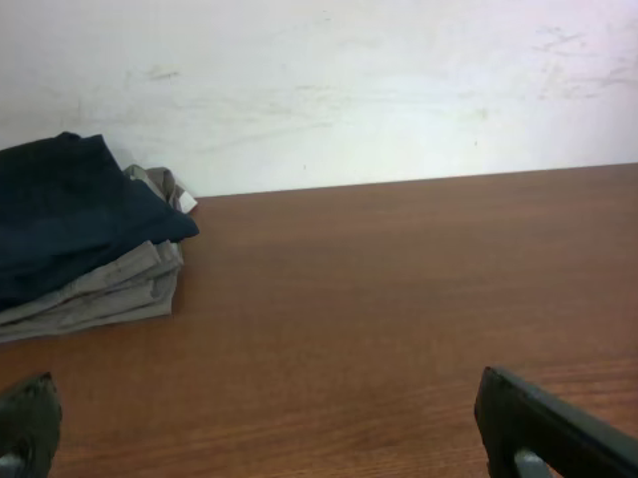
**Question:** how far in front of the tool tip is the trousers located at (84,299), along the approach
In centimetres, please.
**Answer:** 25.2

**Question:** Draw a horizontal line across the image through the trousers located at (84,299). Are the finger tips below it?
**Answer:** yes

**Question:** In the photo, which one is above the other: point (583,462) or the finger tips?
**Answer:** the finger tips

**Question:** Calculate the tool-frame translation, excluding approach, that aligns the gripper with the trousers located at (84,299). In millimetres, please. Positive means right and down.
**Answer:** -168, 145

